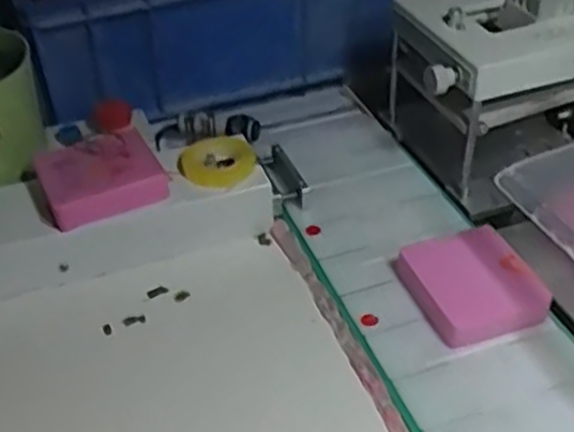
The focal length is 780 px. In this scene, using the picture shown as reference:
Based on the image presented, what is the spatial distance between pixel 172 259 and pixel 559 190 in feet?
0.863

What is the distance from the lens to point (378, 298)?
50.3cm

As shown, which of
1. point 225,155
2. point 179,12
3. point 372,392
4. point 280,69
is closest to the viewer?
point 372,392

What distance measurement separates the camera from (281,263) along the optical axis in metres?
0.550

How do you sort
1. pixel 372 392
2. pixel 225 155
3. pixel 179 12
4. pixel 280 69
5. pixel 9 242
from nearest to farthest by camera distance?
pixel 372 392
pixel 9 242
pixel 225 155
pixel 179 12
pixel 280 69

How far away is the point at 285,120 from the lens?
0.720 m

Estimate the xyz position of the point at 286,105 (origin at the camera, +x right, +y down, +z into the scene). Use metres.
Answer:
(-0.001, -0.104, 0.741)

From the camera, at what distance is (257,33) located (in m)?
0.702

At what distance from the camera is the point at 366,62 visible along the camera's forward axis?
779 millimetres

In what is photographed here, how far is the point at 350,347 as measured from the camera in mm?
481

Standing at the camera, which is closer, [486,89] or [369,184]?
[486,89]

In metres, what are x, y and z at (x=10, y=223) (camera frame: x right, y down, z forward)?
(-0.189, 0.005, 0.528)

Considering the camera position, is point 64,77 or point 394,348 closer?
point 394,348

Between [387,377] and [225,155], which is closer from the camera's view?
[387,377]

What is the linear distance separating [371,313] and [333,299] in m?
0.029

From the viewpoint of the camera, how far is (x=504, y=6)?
2.000 feet

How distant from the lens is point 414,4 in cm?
61.9

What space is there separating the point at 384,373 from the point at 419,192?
175 millimetres

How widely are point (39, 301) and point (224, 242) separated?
135mm

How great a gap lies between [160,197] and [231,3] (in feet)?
0.694

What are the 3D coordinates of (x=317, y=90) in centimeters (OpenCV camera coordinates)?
(2.9, -12.0, 75.8)

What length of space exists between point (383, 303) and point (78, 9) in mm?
322

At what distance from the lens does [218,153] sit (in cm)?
57.1
